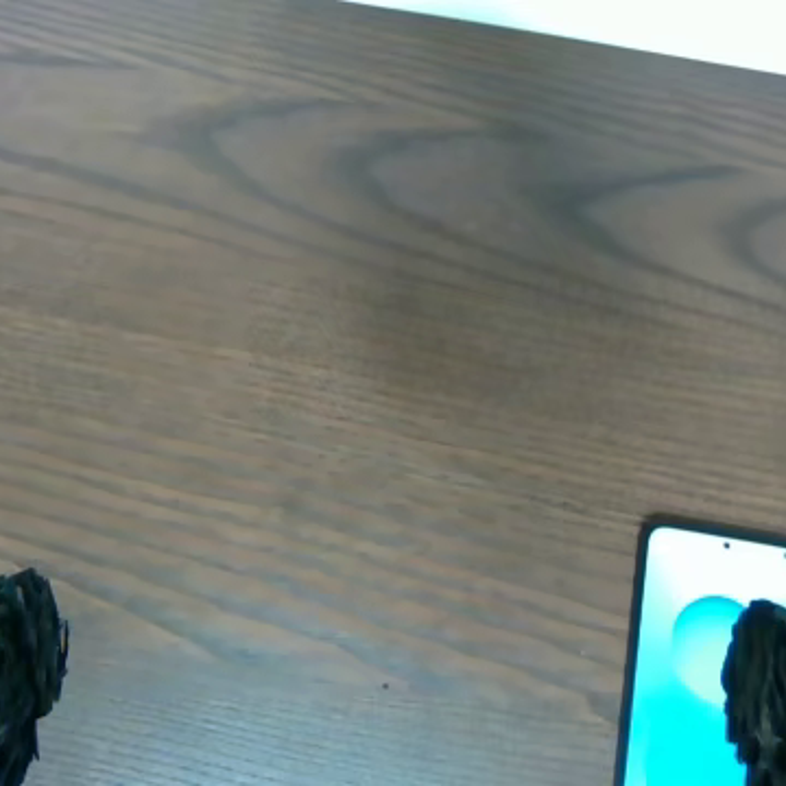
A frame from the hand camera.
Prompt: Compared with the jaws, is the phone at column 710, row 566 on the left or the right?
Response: right

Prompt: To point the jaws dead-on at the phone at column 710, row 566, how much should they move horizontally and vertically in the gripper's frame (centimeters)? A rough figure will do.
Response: right 14 and down 14

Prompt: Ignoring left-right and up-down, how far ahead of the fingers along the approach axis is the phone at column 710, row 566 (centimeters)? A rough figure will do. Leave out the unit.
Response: 18

